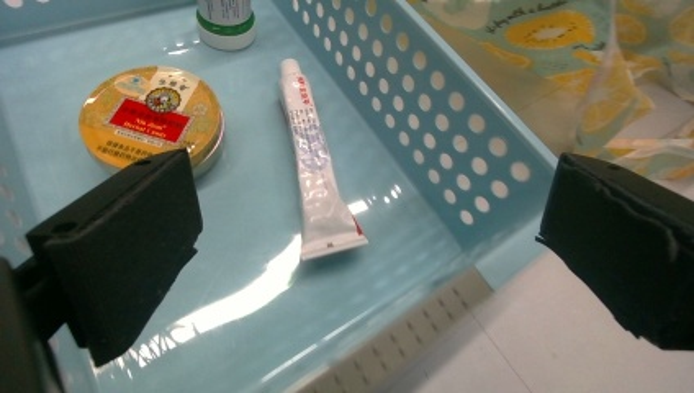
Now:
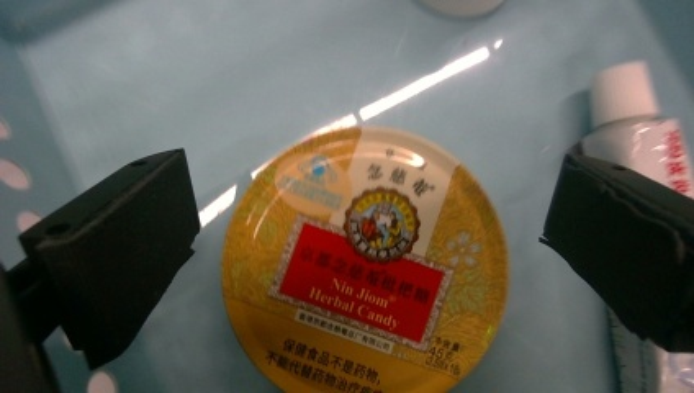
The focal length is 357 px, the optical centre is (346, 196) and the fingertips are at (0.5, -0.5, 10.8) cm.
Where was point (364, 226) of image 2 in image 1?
[154, 100]
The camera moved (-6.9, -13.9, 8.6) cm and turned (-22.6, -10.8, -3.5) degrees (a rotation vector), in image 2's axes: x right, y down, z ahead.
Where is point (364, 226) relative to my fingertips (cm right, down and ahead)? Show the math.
Same point in image 1: (154, 100)
Lens distortion: small
Corrected for the turn = (154, 100) rotated by (22.6, 10.8, 3.5) degrees = (215, -74)
Shift in y = -74 − 226 = -300 px
Pixels from centre = -74 − 196 = -270 px
Depth = (focal length × move down − pixels from centre × move ahead) / shift = (357 × (-13.9) − (-270) × 8.6) / (-300) = (-4962.3 − (-2322)) / (-300) = -2640.3 / (-300) = 8.8 cm
Right of the camera = (x − centre x) × depth / focal length = (364 − 346) × 8.8 / 357 = 0.4 cm
Down from the camera = (y − centre y) × depth / focal length = (226 − 196) × 8.8 / 357 = 0.7 cm
From the fingertips = (right, down, depth) − fingertips = (0.4, 0.7, 8.8) − (0.5, -0.5, 10.8) = (-0.1, 1.2, -2.0) cm
Between the fingers? yes
